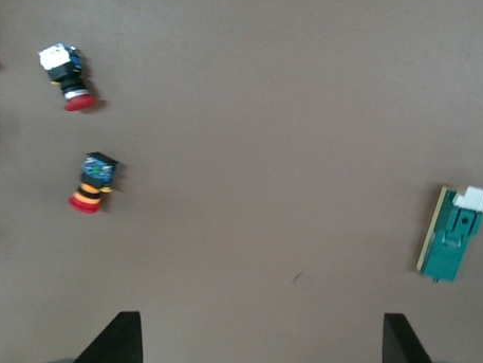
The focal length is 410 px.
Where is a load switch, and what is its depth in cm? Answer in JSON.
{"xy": [453, 232], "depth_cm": 51.4}
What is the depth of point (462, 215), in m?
0.508
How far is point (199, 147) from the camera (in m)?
0.544
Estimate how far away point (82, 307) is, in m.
0.594
